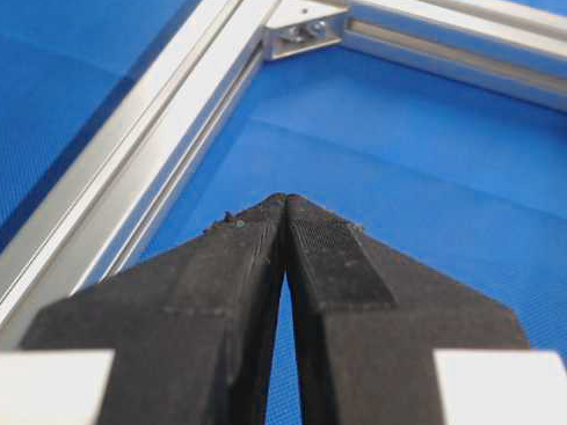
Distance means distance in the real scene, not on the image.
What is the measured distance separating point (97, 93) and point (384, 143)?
0.126m

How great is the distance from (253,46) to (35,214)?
12.6 cm

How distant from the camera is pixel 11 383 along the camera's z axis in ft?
0.217

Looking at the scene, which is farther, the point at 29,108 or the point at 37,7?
the point at 37,7

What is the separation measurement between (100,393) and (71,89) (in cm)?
27.5

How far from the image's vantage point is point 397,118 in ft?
1.063

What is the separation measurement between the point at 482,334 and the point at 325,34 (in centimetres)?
27.8

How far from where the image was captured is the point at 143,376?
67mm

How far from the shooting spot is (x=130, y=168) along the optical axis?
0.256 meters

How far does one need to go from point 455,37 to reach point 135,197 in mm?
163

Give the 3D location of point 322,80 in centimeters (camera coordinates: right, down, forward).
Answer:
(1.8, -6.0, 33.5)

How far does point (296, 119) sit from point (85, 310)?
0.248 metres

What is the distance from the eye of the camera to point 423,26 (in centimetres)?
32.1

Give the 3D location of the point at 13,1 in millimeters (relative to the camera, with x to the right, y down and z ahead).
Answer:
(-132, -103, 356)

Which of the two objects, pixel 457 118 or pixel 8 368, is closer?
pixel 8 368

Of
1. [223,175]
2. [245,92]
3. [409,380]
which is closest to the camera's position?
[409,380]

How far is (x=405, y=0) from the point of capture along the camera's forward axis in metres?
0.324

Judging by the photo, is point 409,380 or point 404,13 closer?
point 409,380

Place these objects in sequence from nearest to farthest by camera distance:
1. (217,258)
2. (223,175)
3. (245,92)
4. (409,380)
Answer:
1. (409,380)
2. (217,258)
3. (223,175)
4. (245,92)

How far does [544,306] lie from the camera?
26.9 centimetres

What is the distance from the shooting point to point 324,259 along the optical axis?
10.1 cm

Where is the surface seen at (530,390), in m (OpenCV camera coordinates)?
(0.022, 0.016, 0.066)

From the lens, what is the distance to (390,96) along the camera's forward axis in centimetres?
33.2
